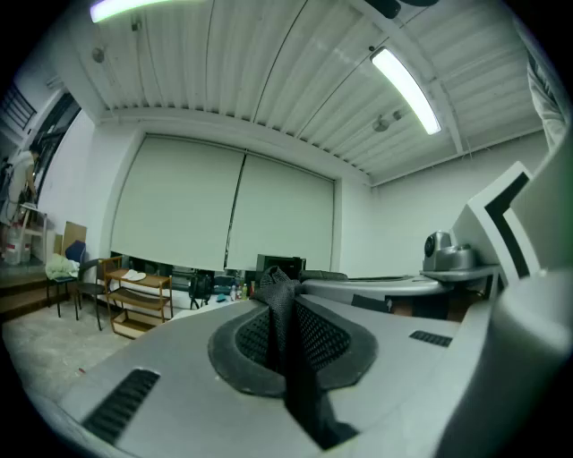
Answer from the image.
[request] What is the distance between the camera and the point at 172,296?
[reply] 120 centimetres
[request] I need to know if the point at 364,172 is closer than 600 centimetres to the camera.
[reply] Yes
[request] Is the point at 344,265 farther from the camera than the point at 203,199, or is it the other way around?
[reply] The point at 344,265
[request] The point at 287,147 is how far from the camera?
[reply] 190 centimetres
